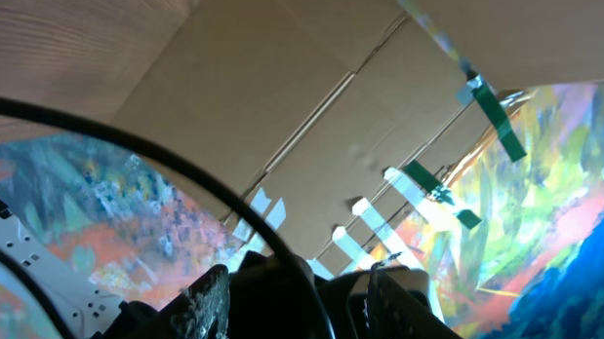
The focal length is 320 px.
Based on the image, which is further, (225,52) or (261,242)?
(261,242)

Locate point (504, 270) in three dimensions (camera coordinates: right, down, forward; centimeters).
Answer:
(69.2, 34.5, 107.0)

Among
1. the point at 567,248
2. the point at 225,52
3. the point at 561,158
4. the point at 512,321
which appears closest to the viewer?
the point at 225,52

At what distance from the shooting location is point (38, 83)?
0.552 m

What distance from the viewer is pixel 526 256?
1059mm

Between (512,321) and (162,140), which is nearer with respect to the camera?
(162,140)

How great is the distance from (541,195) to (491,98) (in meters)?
0.368

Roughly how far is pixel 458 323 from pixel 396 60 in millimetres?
935

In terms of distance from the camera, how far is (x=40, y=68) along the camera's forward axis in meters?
0.530

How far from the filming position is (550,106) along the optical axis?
3.036ft

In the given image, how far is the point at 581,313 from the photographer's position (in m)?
1.124

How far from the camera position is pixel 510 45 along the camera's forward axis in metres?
0.667

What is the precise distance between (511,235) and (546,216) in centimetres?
12.4

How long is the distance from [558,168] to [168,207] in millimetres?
1225

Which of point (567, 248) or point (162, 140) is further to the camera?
point (567, 248)

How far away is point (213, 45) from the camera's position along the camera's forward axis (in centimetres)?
86.3

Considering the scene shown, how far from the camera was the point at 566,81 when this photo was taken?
2.099 feet

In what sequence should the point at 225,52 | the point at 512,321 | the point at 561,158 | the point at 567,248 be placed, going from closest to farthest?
1. the point at 225,52
2. the point at 561,158
3. the point at 567,248
4. the point at 512,321

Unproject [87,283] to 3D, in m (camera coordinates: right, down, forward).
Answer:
(-0.286, 0.153, 0.418)

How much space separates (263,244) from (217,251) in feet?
0.515

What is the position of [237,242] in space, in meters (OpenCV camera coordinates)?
(-0.208, 0.235, 1.025)

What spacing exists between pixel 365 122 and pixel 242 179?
0.404 meters

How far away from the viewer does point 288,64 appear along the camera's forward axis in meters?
0.882
